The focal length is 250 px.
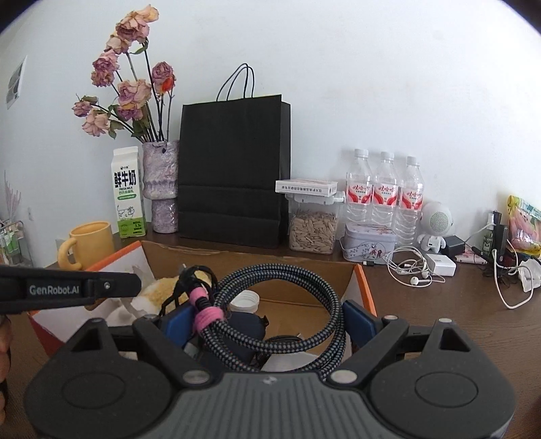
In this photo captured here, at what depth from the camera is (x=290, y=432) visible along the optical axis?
0.038 meters

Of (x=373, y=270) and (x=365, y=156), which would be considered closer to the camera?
(x=373, y=270)

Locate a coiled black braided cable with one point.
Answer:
(284, 304)

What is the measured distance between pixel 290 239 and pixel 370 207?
0.637ft

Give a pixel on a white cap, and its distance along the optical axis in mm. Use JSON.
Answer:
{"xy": [244, 301], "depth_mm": 317}

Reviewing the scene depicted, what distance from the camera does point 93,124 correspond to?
1.446ft

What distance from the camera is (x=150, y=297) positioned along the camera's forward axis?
24.4 centimetres

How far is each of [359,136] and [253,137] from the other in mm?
247

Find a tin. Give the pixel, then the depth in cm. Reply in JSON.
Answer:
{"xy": [369, 241], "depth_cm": 46.8}

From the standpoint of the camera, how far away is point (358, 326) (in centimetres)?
10.6

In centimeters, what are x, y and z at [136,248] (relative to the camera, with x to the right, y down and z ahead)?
(-20.6, 0.7, 34.8)

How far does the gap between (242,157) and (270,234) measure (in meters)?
0.174

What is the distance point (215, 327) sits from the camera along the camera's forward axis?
0.361 ft

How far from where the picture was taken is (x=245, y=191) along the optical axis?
0.522 m

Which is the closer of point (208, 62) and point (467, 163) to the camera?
point (467, 163)

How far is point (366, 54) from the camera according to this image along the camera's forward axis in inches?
17.49

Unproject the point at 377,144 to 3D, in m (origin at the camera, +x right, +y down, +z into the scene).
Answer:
(0.250, -0.232, 0.517)

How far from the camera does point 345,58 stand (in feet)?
1.515

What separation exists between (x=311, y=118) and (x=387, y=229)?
1.022ft
